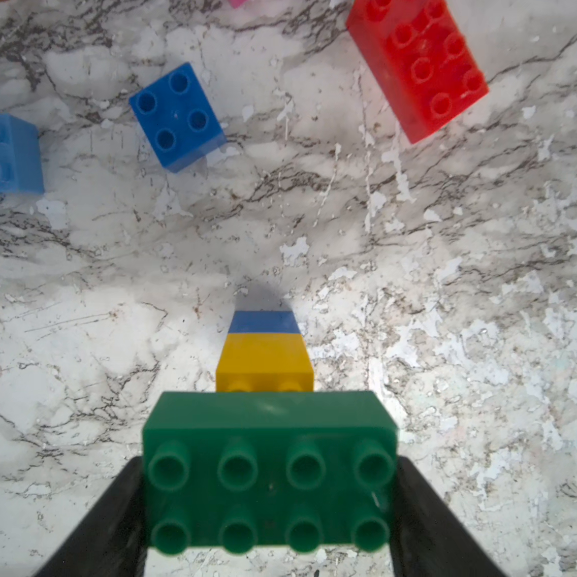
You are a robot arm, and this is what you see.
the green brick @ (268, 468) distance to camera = 0.083 m.
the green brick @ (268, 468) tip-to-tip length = 0.057 m.
